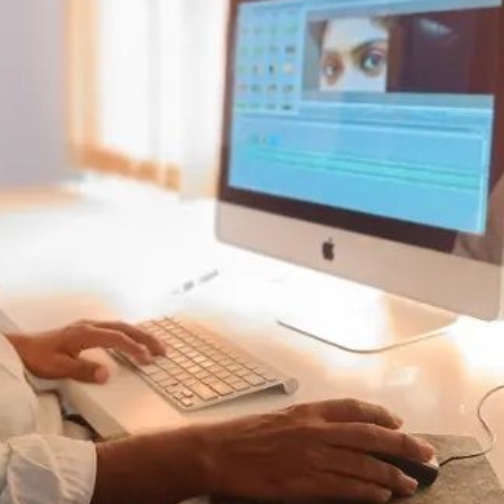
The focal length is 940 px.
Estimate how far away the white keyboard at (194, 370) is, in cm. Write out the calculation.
Edge pixels: (157, 319), (289, 394)
Physical size ≈ 16.5 cm
Size in pixels = √((289 - 157)² + (394 - 319)²) = 152 px
Distance from the camera = focal length × physical size / size in pixels = 940 × 16.5 / 152 = 102.0 cm
